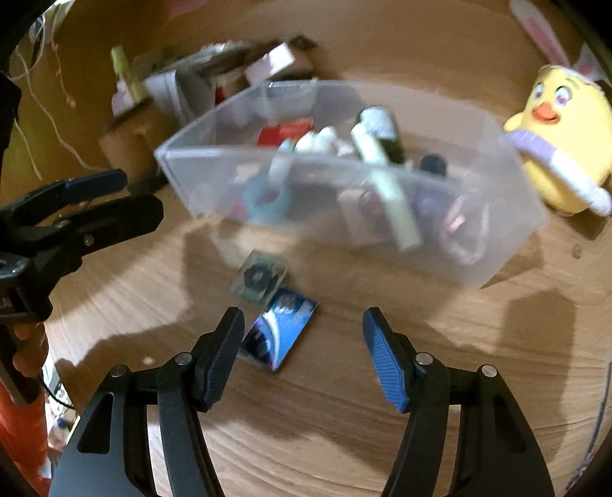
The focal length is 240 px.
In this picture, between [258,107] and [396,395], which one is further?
[258,107]

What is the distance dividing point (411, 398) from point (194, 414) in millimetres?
65

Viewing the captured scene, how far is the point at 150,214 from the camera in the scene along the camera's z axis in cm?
8.9

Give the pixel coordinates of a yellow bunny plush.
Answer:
(562,141)

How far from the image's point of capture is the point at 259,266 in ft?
0.49

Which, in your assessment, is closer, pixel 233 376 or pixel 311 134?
pixel 233 376

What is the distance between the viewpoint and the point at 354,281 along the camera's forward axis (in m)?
0.15

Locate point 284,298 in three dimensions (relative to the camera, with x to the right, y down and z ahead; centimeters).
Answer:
(-1.0, 2.7, 13.9)

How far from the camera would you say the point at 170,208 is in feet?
0.75

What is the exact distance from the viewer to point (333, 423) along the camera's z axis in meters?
0.10

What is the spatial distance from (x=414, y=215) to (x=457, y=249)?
0.04 m

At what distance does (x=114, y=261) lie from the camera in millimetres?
196

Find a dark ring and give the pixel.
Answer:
(260, 281)

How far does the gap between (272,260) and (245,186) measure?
0.05 metres

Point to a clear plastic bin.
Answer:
(508, 237)

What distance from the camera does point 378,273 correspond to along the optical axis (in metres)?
0.15

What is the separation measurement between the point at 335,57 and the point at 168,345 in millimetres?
392

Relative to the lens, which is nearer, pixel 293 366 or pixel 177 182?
pixel 293 366

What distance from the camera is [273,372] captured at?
12.0 centimetres

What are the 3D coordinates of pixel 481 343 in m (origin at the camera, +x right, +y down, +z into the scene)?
(0.111, 0.056, 0.107)
